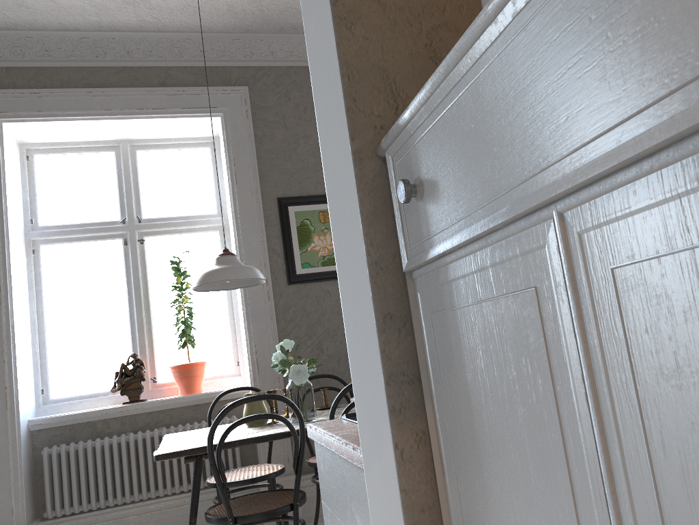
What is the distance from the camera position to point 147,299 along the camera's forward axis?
13.9 ft

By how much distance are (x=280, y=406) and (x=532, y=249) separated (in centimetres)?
368

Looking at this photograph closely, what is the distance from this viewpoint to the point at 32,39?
387cm

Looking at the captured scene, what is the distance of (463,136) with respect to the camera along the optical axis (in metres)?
0.56

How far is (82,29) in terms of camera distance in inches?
153

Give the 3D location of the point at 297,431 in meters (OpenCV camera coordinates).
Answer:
(-0.35, 0.75, 2.69)

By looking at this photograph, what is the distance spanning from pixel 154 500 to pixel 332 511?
9.37ft

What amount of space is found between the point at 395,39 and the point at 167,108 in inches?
143

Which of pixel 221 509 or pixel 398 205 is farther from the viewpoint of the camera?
pixel 221 509

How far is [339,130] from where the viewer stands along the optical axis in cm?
84

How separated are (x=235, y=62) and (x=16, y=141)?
5.17 feet

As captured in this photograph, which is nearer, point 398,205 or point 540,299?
point 540,299

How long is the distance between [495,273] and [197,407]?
3.86m

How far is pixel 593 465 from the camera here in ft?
1.41

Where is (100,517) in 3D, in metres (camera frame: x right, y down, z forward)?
(-1.70, 1.58, 3.74)

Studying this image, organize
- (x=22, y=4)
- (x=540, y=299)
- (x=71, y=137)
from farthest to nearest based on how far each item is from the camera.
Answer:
(x=71, y=137) > (x=22, y=4) > (x=540, y=299)

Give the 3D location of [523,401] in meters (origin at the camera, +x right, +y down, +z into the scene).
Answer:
(0.13, 0.12, 0.52)

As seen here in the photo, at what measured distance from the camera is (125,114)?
158 inches

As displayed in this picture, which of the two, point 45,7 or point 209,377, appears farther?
point 209,377

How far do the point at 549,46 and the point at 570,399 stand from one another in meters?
0.26

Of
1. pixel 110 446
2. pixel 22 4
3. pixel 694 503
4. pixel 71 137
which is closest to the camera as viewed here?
pixel 694 503

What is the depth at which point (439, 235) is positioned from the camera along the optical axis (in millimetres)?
639

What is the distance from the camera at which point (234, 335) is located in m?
4.37
